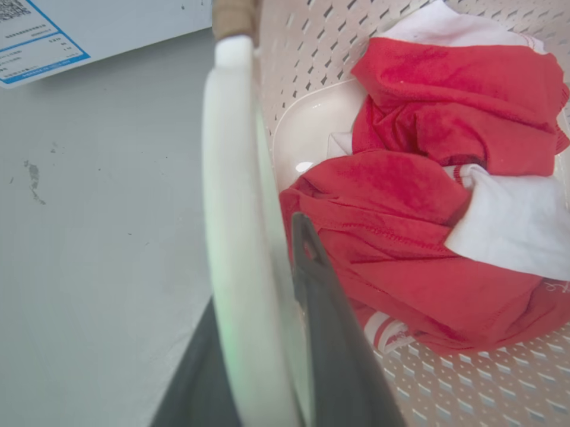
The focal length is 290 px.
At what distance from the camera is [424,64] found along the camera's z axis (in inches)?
7.54

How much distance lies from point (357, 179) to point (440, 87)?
0.269 ft

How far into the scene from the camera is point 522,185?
17.6 cm

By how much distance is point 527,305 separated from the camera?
18.9 cm

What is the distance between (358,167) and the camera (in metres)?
0.188

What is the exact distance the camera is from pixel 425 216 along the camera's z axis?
177 millimetres

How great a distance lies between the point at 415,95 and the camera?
0.633ft

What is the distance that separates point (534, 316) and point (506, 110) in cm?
14.0

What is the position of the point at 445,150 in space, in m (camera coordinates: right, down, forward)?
(0.101, -0.040, 0.180)

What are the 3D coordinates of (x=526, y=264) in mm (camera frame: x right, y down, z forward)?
(148, 31, 174)

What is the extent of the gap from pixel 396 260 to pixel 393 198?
0.039 metres

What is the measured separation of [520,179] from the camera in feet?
0.587

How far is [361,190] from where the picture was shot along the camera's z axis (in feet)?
0.626

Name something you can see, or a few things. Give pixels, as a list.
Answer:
- white handle (231,178)
- basket wall (502,385)

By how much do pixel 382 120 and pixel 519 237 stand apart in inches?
4.59
